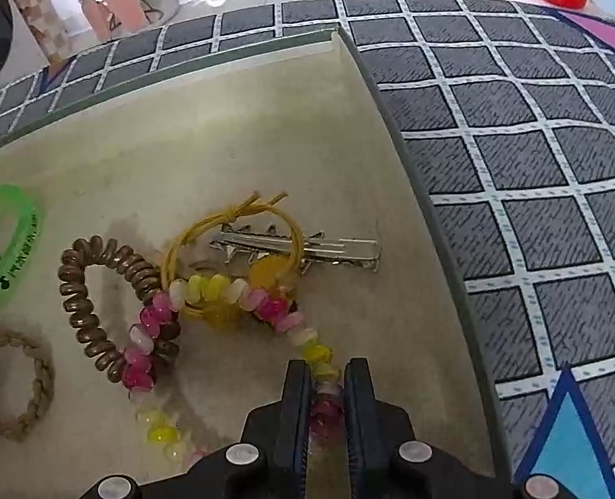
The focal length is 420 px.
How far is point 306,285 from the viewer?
0.482ft

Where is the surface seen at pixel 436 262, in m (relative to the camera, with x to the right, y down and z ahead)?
(0.037, 0.004, 0.118)

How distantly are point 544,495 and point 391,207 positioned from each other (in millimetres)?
114

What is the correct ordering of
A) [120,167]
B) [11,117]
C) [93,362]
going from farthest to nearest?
[11,117]
[120,167]
[93,362]

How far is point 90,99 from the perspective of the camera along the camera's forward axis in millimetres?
186

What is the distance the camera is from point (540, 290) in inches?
5.34

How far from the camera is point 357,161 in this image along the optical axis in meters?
0.175

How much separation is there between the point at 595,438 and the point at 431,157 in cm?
13.2

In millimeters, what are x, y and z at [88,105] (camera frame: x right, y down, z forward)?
(-115, -76, 187)

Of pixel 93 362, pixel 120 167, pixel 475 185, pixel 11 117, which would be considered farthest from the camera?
pixel 11 117

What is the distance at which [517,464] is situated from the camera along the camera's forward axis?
107mm

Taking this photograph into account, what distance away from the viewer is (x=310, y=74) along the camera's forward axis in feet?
0.624

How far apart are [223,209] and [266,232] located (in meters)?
0.027

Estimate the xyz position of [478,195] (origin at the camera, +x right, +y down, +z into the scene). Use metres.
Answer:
(0.070, -0.023, 0.161)

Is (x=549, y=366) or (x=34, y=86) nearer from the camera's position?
(x=549, y=366)

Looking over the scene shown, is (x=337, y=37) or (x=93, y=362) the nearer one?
(x=93, y=362)

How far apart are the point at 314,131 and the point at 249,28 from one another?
125 mm

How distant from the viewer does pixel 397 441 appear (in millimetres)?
80

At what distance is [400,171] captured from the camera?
13.7 centimetres

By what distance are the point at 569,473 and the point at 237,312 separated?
0.125m

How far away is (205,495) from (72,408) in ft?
0.335

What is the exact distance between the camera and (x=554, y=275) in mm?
138

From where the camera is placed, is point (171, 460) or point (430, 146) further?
point (430, 146)
